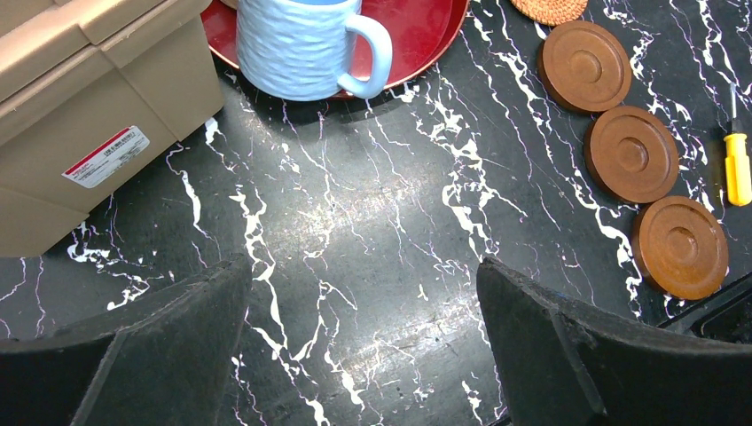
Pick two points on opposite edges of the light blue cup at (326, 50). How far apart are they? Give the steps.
Actual size ≈ 12.4 cm
Edges: (238, 50), (392, 50)
Size in the image = 392 - 238 = 154 px
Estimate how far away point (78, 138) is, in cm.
23.0
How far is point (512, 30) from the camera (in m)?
0.423
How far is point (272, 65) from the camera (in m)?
0.296
